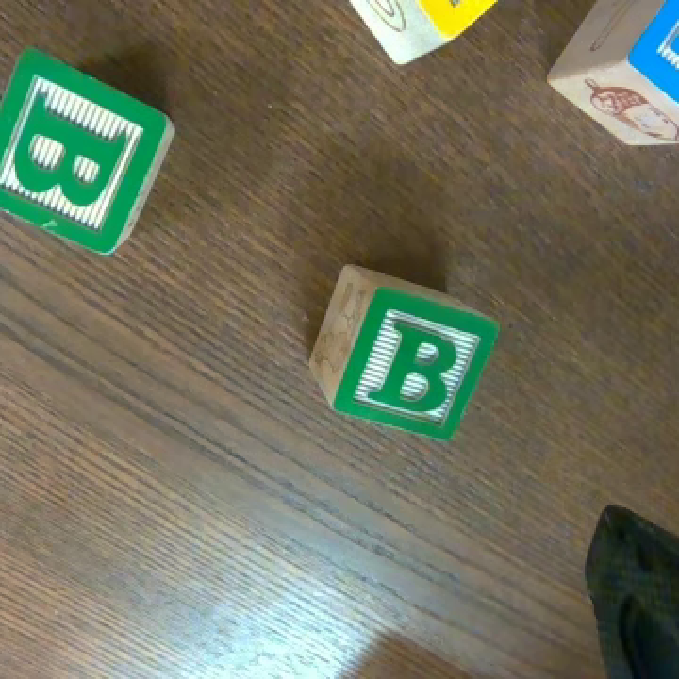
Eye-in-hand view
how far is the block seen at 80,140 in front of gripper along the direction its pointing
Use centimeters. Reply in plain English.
The axial distance from the jaws to the block seen at 80,140 is 5.2 cm.

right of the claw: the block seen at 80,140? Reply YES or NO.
NO

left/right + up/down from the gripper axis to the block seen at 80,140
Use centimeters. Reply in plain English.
Aligning the claw with the block seen at 80,140 in the gripper's frame takes 3.2 cm to the left and 5.5 cm up.

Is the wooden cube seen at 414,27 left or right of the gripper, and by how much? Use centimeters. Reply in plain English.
The left/right displacement of the wooden cube seen at 414,27 relative to the tool tip is 3.4 cm to the right.

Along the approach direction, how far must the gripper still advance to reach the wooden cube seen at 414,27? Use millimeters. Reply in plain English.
Depth-wise, along the approach, the wooden cube seen at 414,27 lies in front of the fingers by 71 mm.

